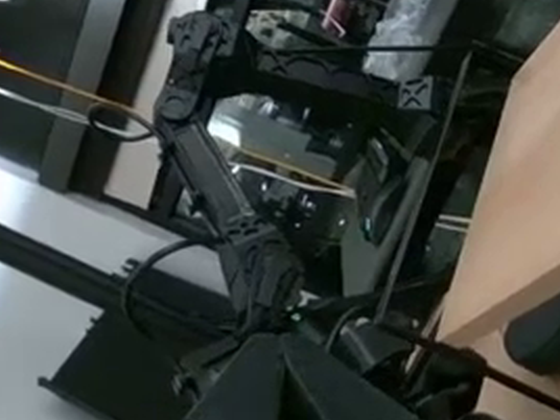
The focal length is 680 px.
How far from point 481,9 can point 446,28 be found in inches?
2.35

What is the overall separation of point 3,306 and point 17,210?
1.970ft

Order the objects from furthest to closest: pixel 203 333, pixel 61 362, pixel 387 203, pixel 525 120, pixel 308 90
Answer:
pixel 61 362 > pixel 387 203 > pixel 203 333 > pixel 308 90 > pixel 525 120

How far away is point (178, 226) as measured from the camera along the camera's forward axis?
401.5cm

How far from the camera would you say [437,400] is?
18.83 inches

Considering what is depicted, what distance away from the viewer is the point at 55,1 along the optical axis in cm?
356.8

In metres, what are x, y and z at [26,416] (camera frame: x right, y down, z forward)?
(-1.209, 0.984, 3.103)

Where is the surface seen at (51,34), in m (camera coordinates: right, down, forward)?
(-1.229, -0.938, 3.602)

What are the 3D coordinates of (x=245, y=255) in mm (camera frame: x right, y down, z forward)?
(-29, 38, 556)

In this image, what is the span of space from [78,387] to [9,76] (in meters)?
1.717

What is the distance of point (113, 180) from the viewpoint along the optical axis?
3.962 metres

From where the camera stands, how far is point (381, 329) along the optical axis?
0.490 metres

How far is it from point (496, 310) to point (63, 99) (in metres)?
3.666

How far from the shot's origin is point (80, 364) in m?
3.295

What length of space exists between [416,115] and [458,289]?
14.05 inches

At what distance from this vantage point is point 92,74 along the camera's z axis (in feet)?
11.975

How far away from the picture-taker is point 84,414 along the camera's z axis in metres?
3.169

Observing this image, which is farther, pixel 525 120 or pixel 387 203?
pixel 387 203

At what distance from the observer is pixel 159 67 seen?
384.4 centimetres

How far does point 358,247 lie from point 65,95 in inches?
106.82

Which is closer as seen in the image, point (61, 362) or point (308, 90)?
point (308, 90)

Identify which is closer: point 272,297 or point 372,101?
point 272,297

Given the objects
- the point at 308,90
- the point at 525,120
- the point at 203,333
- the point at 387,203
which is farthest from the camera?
the point at 387,203
